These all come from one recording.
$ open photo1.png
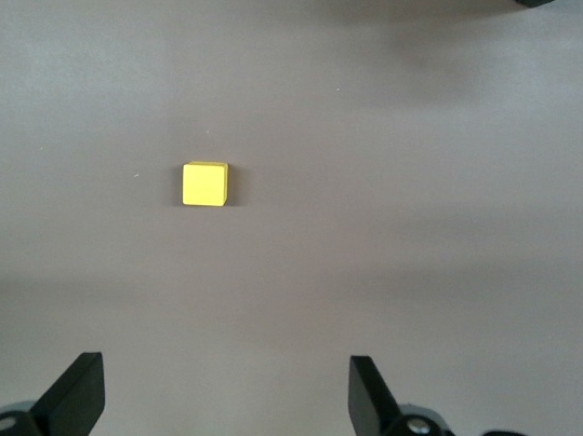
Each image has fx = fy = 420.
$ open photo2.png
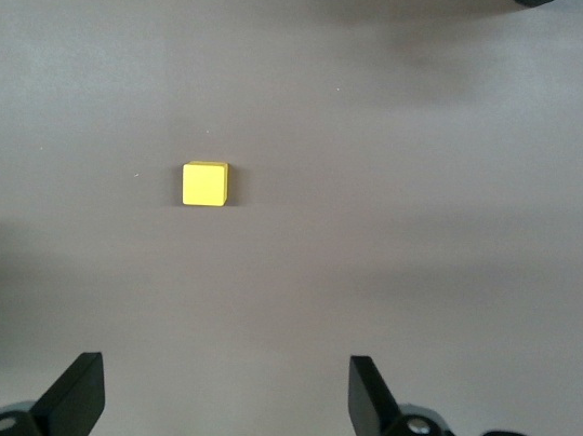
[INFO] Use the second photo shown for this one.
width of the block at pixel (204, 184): 2.2 inches.
